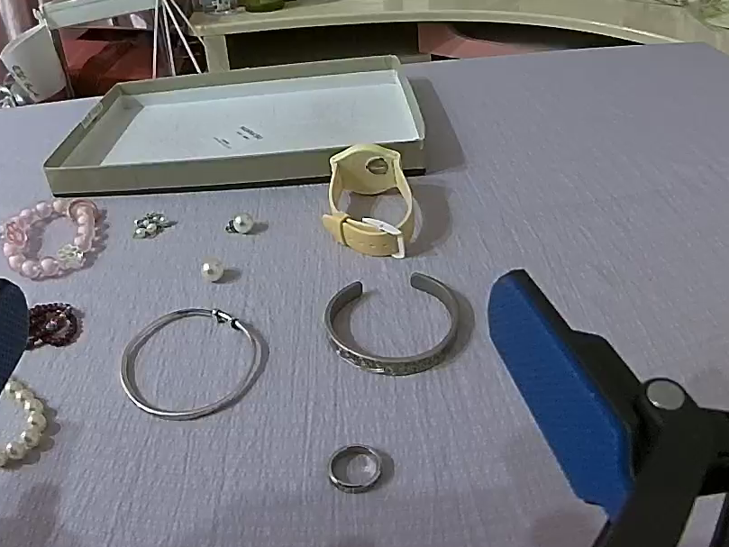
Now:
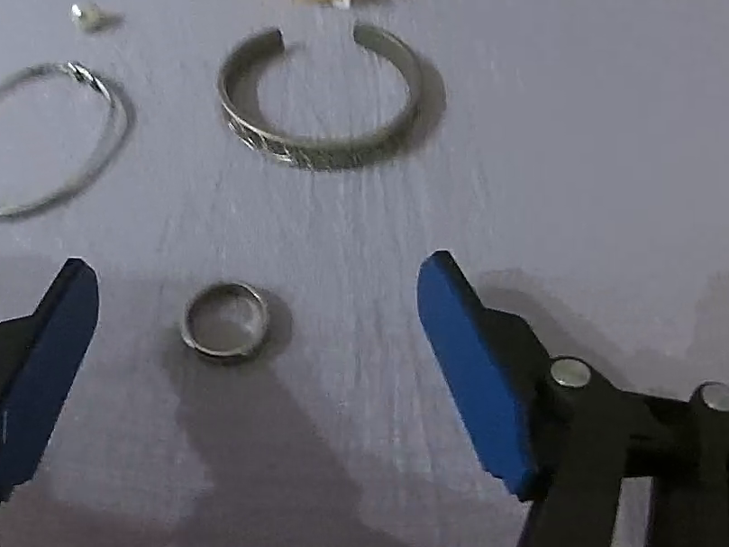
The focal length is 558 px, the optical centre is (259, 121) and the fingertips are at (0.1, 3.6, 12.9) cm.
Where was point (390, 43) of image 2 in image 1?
[436, 287]
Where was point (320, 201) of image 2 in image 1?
[401, 394]
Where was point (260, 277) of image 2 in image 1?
[371, 442]
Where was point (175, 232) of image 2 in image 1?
[311, 419]
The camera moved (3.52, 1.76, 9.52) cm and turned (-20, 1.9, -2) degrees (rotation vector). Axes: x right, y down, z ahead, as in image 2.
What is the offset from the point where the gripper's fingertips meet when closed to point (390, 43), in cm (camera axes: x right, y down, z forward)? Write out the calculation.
Same point in image 1: (436, 287)
Lens distortion: too large to triangulate
Depth ≈ 19.1 cm
Right of the camera = (x - centre x) * depth / focal length = (390 - 259) * 19.1 / 558 = 4.5 cm
Down from the camera = (y - centre y) * depth / focal length = (43 - 121) * 19.1 / 558 = -2.7 cm
Offset = (right, down, depth) - fingertips = (4.5, -2.7, 19.1) - (0.1, 3.6, 12.9) = (4.4, -6.3, 6.2) cm
Between the fingers? no
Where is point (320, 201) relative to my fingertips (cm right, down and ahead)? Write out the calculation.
Same point in image 1: (401, 394)
Lens distortion: too large to triangulate
Depth ≈ 15.4 cm
Right of the camera = (x - centre x) * depth / focal length = (320 - 259) * 15.4 / 558 = 1.7 cm
Down from the camera = (y - centre y) * depth / focal length = (201 - 121) * 15.4 / 558 = 2.2 cm
Offset = (right, down, depth) - fingertips = (1.7, 2.2, 15.4) - (0.1, 3.6, 12.9) = (1.6, -1.4, 2.5) cm
Between the fingers? no
